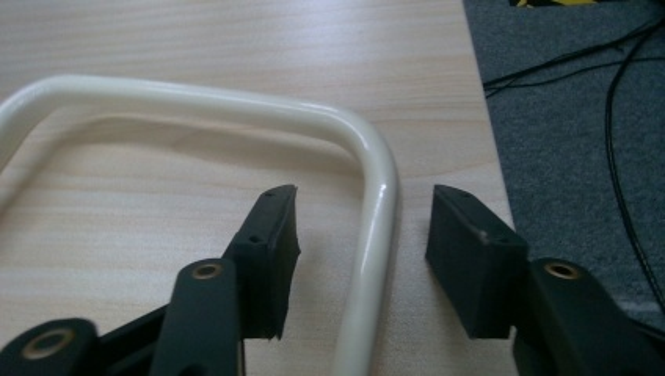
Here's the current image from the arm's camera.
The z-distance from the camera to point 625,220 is 30.8 in.
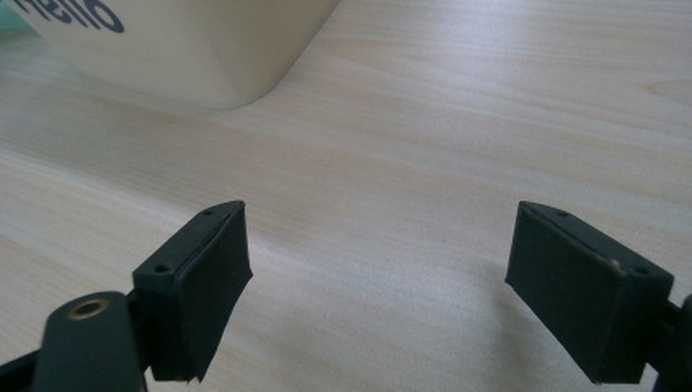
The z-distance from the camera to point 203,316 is 2.8 in.
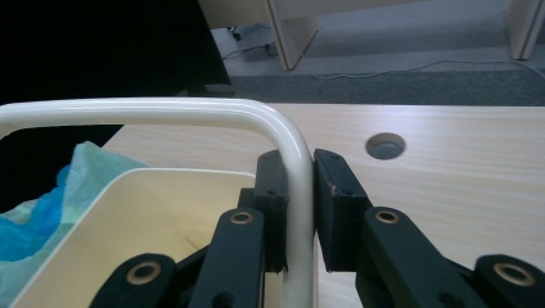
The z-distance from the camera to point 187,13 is 54.1 in.
